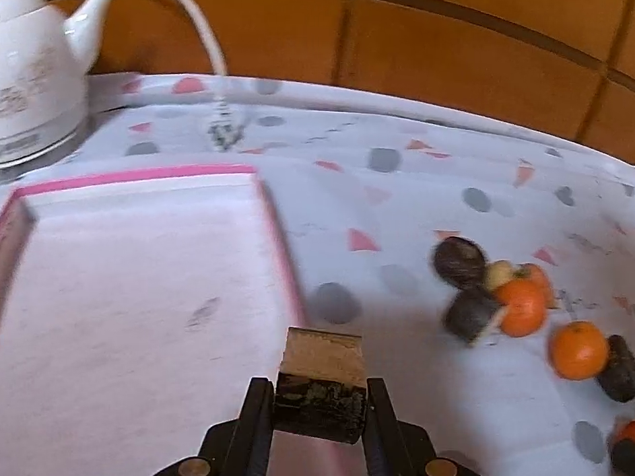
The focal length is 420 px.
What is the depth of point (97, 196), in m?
0.27
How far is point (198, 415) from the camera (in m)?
0.18
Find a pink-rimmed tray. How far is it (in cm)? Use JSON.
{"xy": [273, 242], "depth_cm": 23.7}
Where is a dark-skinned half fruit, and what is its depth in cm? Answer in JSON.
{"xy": [318, 393], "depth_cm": 10.9}
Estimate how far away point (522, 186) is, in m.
0.40
